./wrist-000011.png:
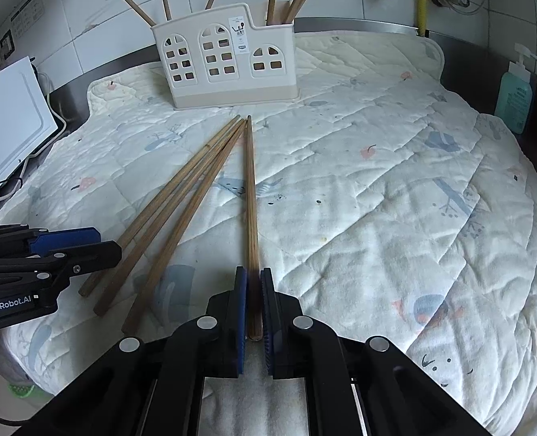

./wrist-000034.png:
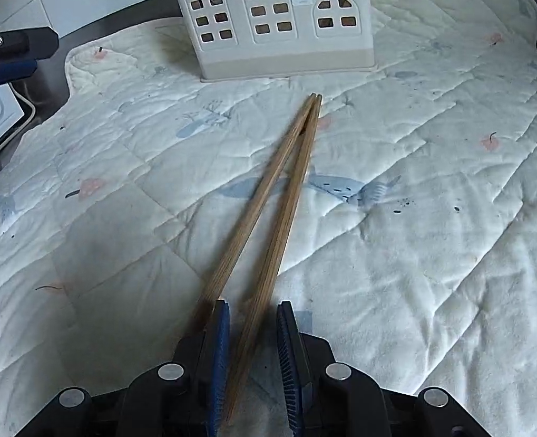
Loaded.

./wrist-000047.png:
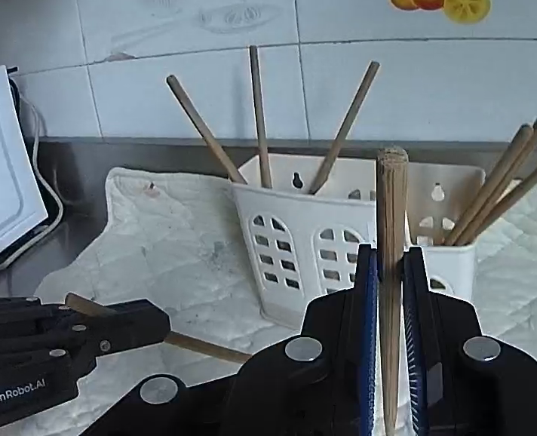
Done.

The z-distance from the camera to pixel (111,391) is 37.7 centimetres.
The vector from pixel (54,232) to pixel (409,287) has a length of 69.6 centimetres.
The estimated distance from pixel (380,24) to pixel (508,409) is 43.0 centimetres.
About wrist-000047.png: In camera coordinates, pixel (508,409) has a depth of 6.1 centimetres.
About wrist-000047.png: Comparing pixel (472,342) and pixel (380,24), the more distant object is pixel (380,24).
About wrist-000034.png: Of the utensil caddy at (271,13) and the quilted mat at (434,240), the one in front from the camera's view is the quilted mat.
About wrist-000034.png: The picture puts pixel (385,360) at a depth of 10.5 centimetres.
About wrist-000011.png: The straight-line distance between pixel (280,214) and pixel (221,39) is 24.7 centimetres.
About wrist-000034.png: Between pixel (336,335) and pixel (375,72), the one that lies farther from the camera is pixel (375,72).
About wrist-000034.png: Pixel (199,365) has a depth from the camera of 8.1 centimetres.
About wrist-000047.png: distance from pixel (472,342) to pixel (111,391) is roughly 37.3 centimetres
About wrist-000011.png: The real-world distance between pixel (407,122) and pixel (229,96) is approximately 23.3 centimetres.
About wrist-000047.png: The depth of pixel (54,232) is 68.9 centimetres.
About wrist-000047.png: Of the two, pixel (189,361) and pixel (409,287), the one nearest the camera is pixel (409,287).
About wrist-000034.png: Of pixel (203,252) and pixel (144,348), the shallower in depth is pixel (144,348).
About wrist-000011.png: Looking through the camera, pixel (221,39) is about 25.1 centimetres away.
